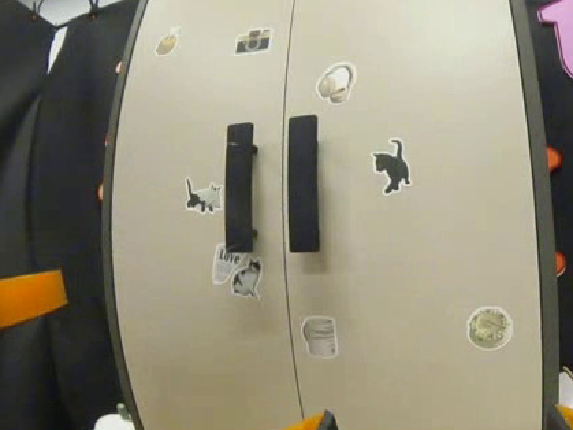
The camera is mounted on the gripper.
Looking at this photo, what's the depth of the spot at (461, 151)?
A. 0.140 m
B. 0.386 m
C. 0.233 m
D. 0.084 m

B

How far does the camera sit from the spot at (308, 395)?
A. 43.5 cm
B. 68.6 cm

A

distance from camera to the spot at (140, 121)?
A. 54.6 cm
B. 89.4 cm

A

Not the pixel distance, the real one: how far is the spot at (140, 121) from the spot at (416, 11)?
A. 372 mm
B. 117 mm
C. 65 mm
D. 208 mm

A

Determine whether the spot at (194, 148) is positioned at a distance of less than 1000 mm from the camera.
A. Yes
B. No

A

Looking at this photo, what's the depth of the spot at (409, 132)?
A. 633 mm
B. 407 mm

B

